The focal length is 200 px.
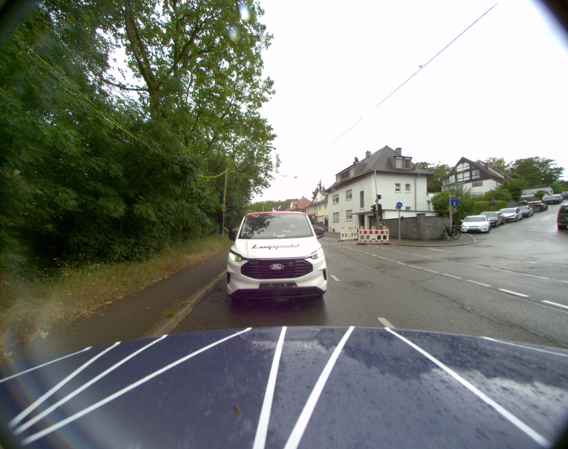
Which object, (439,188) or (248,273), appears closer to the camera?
(248,273)

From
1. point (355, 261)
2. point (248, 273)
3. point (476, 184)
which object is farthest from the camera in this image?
point (476, 184)

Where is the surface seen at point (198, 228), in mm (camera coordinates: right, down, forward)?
(-4817, 122, 11068)

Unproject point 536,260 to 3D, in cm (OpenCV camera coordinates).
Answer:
(967, 130, 767)

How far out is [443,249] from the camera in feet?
37.4

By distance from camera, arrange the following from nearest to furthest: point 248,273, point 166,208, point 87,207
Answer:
point 248,273, point 87,207, point 166,208

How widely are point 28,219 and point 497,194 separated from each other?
48.8m

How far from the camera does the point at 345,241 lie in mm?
18329

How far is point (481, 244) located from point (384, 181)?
1315cm

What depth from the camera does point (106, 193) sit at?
16.3ft

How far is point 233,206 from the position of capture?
17834 millimetres

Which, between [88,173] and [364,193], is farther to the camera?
[364,193]

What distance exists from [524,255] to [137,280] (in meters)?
14.4

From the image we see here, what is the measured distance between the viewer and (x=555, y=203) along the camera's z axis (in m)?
41.1

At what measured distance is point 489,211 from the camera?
85.8 ft

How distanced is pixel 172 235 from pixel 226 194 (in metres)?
8.27

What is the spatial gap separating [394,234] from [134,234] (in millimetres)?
17783

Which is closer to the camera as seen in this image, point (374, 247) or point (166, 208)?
point (166, 208)

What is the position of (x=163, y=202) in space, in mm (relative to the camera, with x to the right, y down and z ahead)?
(-4026, -806, 6607)

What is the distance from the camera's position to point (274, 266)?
3370mm

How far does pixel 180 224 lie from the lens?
10461 mm

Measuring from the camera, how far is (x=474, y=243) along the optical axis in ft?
42.9

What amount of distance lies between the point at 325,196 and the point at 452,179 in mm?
34760
